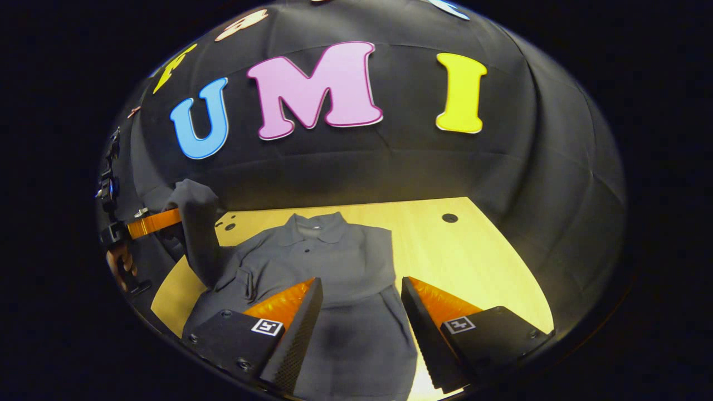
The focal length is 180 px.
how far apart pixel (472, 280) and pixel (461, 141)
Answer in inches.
17.6 in
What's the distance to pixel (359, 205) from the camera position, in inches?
Around 25.8 in.
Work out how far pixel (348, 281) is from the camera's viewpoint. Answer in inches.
Pixel (348, 281) sits about 13.8 in away.
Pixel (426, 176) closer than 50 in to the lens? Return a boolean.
True
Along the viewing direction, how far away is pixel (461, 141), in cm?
About 45.4 cm from the camera.
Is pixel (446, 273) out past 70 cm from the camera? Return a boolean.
False
